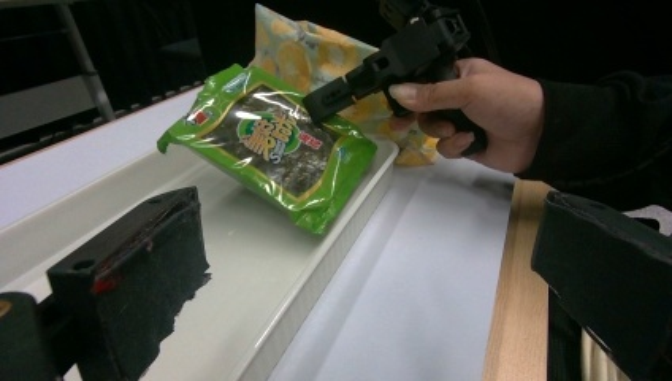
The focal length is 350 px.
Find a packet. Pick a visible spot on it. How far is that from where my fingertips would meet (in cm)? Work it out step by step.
Where the fingertips would meet: at (365, 213), depth: about 11.4 cm
Packet: at (297, 161), depth: about 26.4 cm
Forward = object depth - fingertip depth = 26.4 - 11.4 = 15.0 cm
Right of the fingertips: about -3.9 cm
Down from the fingertips: about -3.0 cm
Total distance = sqrt(forward^2 + right^2 + down^2) = sqrt(15.0^2 + (-3.9)^2 + (-3.0)^2) = 15.8 cm
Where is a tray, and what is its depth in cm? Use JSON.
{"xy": [273, 262], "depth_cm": 24.6}
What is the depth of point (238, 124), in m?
0.267
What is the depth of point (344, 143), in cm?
28.6
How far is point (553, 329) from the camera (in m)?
0.199
